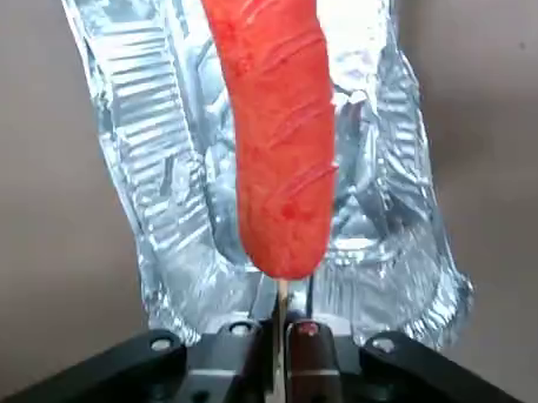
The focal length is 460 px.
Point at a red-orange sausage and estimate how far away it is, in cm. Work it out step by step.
Pixel: (267, 93)
Opposite edges: (229, 94), (328, 77)
Size in the image = sqrt((328 - 229)^2 + (94 - 77)^2) = 100 px
True size: about 2.4 cm
Depth = focal length * true size / size in the image = 460 * 2.4 / 100 = 11.0 cm
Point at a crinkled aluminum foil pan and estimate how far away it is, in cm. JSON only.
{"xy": [134, 115], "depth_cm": 22.3}
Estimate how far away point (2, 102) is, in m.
0.27
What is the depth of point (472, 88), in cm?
22.6
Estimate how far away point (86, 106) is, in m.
0.26
